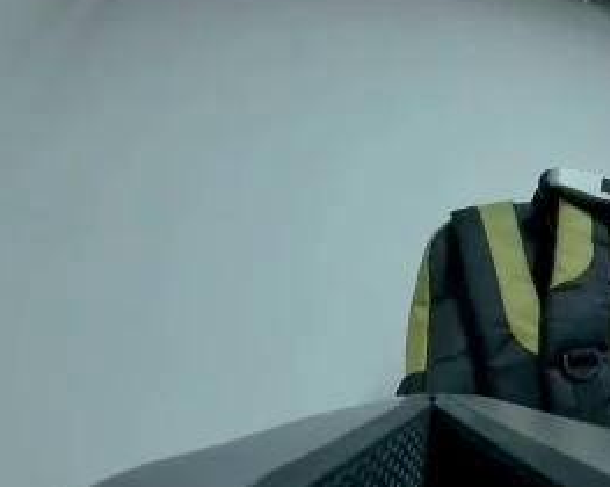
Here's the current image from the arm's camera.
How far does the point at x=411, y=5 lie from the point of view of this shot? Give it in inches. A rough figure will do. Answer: 34 in
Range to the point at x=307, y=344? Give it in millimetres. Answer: 652 mm
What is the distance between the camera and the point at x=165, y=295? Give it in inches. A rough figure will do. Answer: 29 in
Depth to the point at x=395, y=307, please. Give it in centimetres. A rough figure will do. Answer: 63 cm
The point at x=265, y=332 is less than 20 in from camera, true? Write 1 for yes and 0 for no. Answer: 0
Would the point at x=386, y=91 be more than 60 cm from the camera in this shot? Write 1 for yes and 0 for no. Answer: 1
